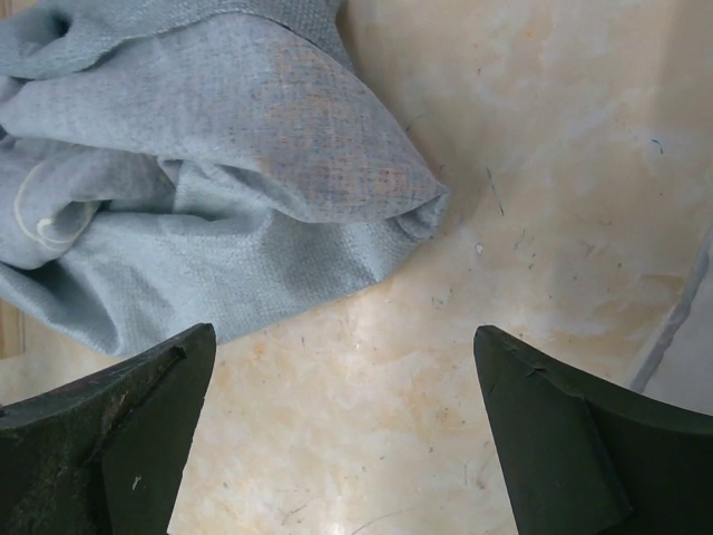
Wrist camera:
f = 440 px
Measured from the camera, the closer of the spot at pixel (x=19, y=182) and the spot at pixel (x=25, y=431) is the spot at pixel (x=25, y=431).
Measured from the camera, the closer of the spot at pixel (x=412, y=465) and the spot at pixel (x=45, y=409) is the spot at pixel (x=45, y=409).
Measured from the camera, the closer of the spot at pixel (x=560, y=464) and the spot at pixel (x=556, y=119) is the spot at pixel (x=560, y=464).
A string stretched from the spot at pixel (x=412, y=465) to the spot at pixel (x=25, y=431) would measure 0.223 metres.
